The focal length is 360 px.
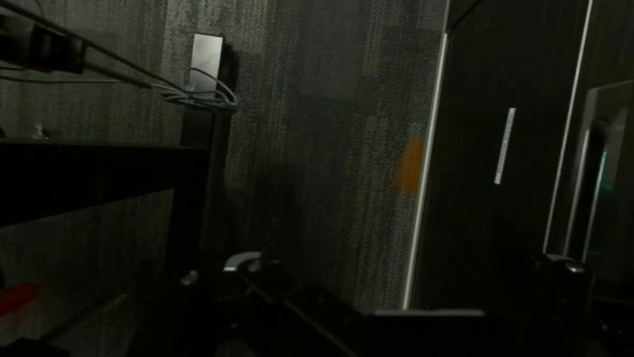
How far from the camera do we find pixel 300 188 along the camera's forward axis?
924mm

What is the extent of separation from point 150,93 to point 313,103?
41.1 cm

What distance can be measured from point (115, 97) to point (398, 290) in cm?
87.5

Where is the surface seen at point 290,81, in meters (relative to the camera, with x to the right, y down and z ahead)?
(-0.072, -0.246, 0.900)

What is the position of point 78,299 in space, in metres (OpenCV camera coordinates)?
(-0.642, 0.319, 0.970)

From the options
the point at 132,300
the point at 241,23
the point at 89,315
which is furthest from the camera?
the point at 132,300

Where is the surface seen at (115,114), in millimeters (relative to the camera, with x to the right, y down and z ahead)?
(-514, -167, 921)

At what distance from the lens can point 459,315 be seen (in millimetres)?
96

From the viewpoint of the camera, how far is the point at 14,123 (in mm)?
928

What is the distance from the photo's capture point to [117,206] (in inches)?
36.98

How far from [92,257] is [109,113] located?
379mm

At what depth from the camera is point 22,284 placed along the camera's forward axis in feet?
3.16

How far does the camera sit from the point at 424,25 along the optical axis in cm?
88.3

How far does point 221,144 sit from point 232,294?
838 mm

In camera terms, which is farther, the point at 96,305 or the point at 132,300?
the point at 132,300

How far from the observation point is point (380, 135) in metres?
0.91

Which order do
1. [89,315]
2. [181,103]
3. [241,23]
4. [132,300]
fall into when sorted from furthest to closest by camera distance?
[132,300] → [241,23] → [181,103] → [89,315]

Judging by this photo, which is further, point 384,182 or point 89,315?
point 384,182

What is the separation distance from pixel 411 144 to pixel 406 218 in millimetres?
190

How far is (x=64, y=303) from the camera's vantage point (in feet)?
3.19

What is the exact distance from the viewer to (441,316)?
0.10 m

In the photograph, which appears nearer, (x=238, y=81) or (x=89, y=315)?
(x=89, y=315)
